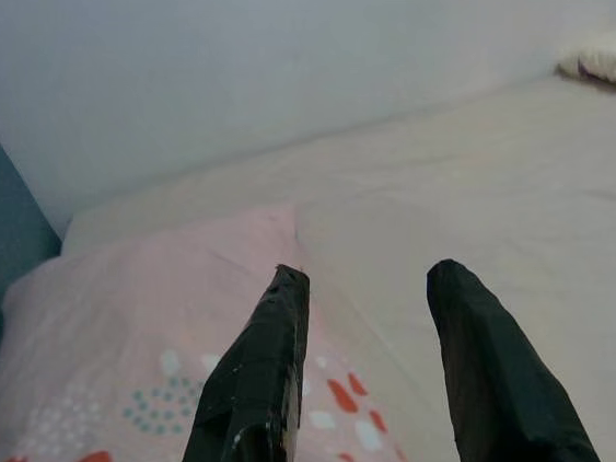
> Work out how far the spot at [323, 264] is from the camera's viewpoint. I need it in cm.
67.8
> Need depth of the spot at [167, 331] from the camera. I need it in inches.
16.2
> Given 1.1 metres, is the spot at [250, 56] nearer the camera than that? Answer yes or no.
yes
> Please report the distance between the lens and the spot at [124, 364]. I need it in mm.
383
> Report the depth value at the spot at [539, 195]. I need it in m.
0.782
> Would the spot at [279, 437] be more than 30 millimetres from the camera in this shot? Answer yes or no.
yes
